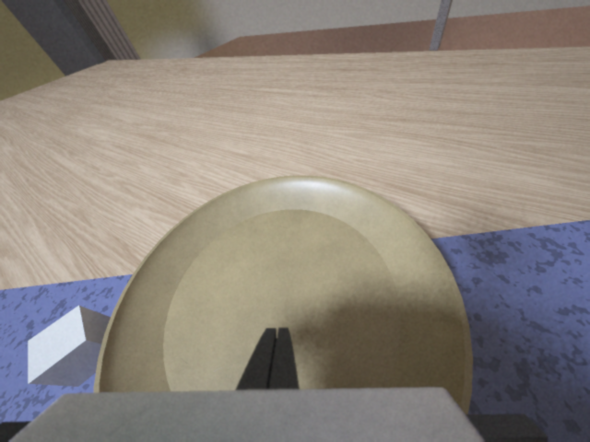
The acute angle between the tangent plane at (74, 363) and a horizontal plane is 90 degrees.
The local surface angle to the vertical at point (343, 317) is 90 degrees.
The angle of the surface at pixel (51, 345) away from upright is 90 degrees.
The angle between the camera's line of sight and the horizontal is 49 degrees.
